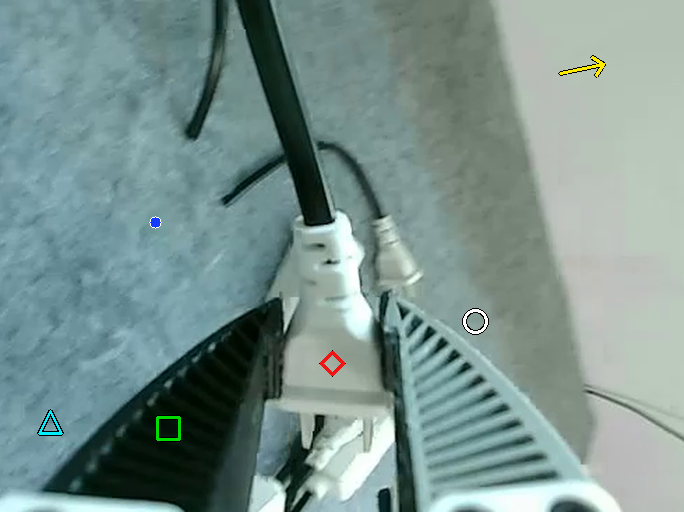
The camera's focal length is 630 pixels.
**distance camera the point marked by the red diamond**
about 12 cm

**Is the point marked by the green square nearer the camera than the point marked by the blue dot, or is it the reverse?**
the point marked by the green square

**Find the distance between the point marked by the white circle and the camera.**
about 48 cm

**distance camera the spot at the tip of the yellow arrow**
about 40 cm

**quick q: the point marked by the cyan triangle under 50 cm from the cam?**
yes

